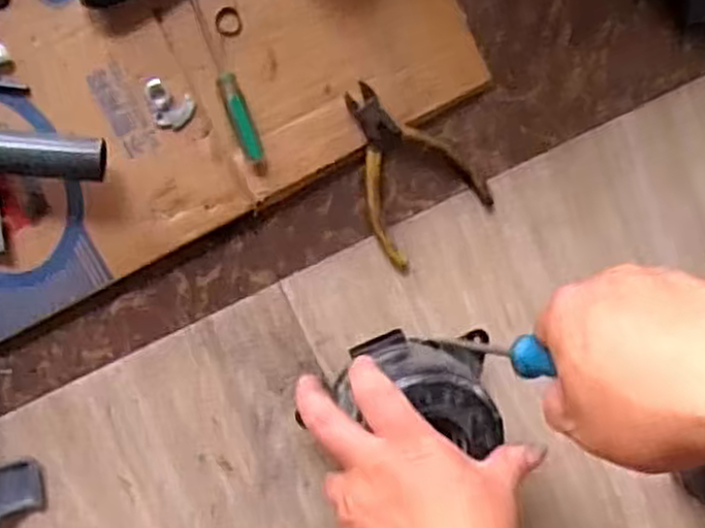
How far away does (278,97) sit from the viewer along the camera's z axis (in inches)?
19.96

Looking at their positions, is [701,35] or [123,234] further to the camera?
[701,35]

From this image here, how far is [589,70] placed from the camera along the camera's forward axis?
1.813ft

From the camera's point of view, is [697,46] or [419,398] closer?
[419,398]

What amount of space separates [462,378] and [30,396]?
0.28m

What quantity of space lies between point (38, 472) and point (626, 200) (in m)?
0.43

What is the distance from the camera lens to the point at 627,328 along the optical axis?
315 mm

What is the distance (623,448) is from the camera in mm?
310

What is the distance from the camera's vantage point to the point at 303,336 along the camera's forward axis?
541 millimetres

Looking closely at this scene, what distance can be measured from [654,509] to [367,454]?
0.26 m

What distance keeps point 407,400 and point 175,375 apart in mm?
160

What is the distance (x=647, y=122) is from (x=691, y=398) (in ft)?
1.06

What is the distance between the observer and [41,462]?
519 millimetres

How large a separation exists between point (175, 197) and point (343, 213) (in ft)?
0.36

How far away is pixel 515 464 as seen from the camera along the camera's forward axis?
478mm

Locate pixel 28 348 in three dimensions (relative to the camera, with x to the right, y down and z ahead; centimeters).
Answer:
(-20.9, 5.4, 51.3)

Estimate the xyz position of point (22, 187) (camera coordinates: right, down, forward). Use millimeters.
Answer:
(-204, -48, 492)

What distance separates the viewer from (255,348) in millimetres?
536

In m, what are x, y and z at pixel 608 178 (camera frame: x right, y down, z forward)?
(0.171, -0.057, 0.565)

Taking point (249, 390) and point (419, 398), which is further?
point (249, 390)

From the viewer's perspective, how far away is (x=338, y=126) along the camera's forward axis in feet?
1.69
